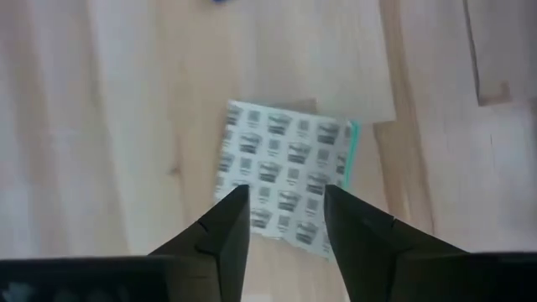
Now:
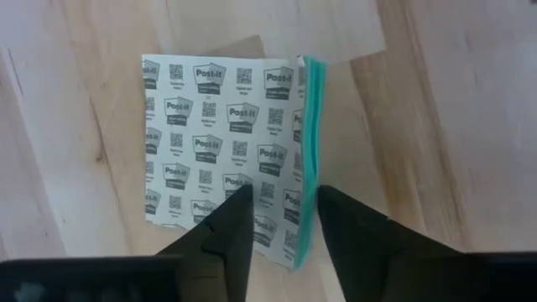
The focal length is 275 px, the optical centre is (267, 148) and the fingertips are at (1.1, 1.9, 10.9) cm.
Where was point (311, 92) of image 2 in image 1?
[350, 142]
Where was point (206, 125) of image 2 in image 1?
[270, 155]
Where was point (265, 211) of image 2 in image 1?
[309, 219]
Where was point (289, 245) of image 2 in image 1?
[327, 242]
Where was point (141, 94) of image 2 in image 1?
[219, 127]
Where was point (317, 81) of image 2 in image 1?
[355, 136]
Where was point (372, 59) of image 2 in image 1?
[387, 125]
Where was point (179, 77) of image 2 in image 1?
[256, 120]
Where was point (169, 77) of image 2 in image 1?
[248, 118]
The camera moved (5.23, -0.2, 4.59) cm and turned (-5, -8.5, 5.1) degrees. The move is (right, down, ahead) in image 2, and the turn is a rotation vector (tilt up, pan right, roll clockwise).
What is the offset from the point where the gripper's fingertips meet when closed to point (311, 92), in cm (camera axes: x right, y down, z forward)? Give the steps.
Same point in image 1: (350, 142)
Lens distortion: small
With the camera's turn undone = (350, 142) rotated by (5, 8.5, -5.1) degrees = (396, 107)
Shift in x = 396 - 311 = 85 px
Pixels from centre = 396 - 267 = 129 px
Depth = (focal length * move right - pixels from centre * move ahead) / shift = (275 * 5.23 - 129 * 4.59) / 85 = (1438.25 - 592.11) / 85 = 846.14 / 85 = 10.0 cm
Right of the camera = (x - centre x) * depth / focal length = (311 - 267) * 10.0 / 275 = 1.6 cm
Down from the camera = (y - centre y) * depth / focal length = (92 - 148) * 10.0 / 275 = -2.0 cm
From the fingertips = (right, down, depth) - fingertips = (1.6, -2.0, 10.0) - (1.1, 1.9, 10.9) = (0.5, -3.9, -0.9) cm
Between the fingers? no
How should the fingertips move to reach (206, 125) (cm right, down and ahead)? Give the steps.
Same point in image 1: (270, 155)
Lens distortion: small
With the camera's turn undone = (270, 155) rotated by (5, 8.5, -5.1) degrees = (311, 129)
Shift in x = 311 - 206 = 105 px
Pixels from centre = 311 - 267 = 44 px
Depth = (focal length * move right - pixels from centre * move ahead) / shift = (275 * 5.23 - 44 * 4.59) / 105 = (1438.25 - 201.96) / 105 = 1236.29 / 105 = 11.8 cm
Right of the camera = (x - centre x) * depth / focal length = (206 - 267) * 11.8 / 275 = -2.6 cm
Down from the camera = (y - centre y) * depth / focal length = (125 - 148) * 11.8 / 275 = -1.0 cm
From the fingertips = (right, down, depth) - fingertips = (-2.6, -1.0, 11.8) - (1.1, 1.9, 10.9) = (-3.7, -2.9, 0.9) cm
Between the fingers? no
